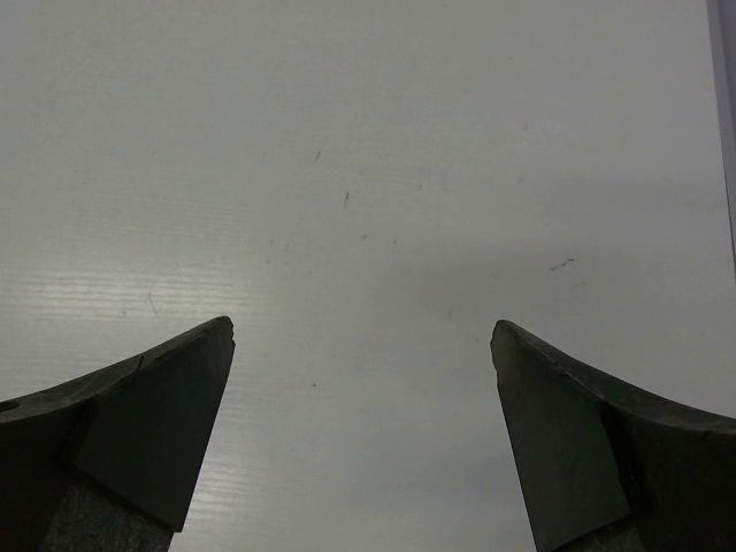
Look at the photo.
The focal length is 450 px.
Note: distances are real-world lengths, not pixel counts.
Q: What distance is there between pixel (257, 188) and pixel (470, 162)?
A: approx. 146 mm
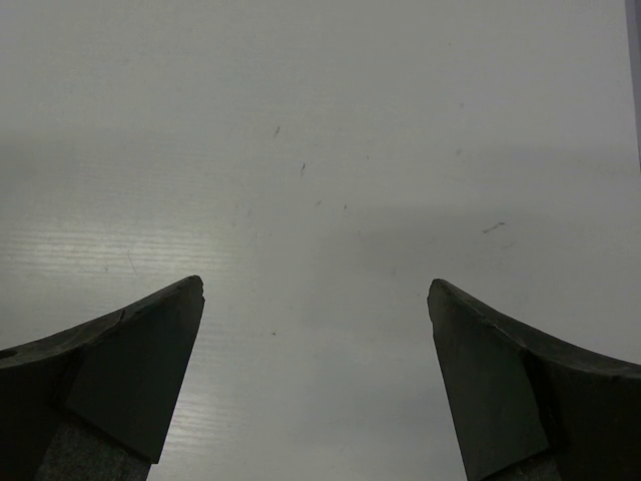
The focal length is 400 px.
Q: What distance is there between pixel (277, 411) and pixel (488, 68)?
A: approx. 308 mm
